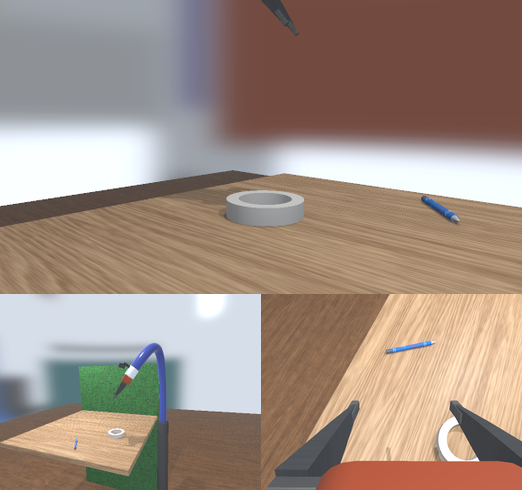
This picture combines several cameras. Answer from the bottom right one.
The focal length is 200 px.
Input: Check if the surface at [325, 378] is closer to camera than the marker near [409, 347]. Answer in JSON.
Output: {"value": false}
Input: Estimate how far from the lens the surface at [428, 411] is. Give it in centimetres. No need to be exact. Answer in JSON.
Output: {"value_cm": 46}
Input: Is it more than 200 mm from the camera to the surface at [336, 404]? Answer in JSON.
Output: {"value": true}
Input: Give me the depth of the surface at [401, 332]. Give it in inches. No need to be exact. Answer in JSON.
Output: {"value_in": 21}
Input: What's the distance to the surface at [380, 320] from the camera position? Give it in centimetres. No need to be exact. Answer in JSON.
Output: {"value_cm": 55}
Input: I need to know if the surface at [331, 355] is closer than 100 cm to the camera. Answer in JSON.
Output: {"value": false}
